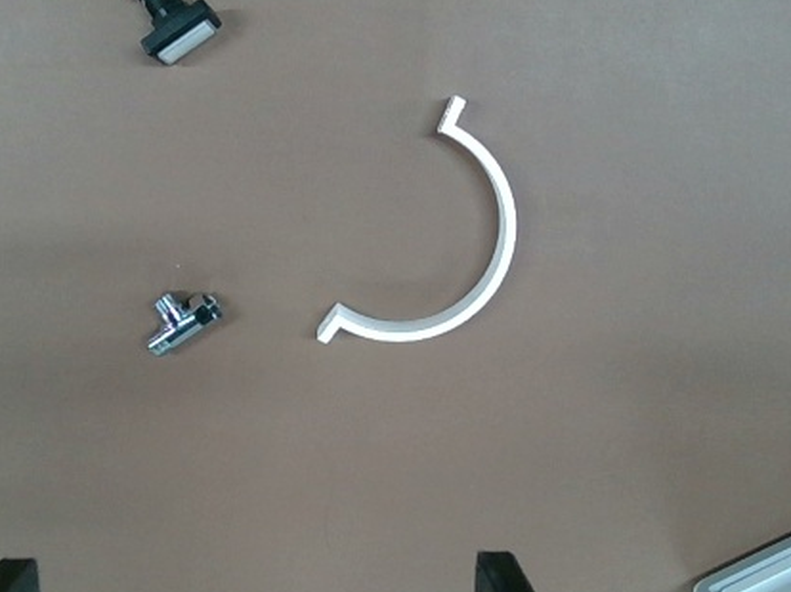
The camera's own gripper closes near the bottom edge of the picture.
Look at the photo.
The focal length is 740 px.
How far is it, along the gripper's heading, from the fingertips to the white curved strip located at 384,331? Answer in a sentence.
Ignoring sideways offset, the white curved strip located at 384,331 is ahead of the fingertips along the approach axis by 0.373 meters.
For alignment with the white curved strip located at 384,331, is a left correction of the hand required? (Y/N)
N
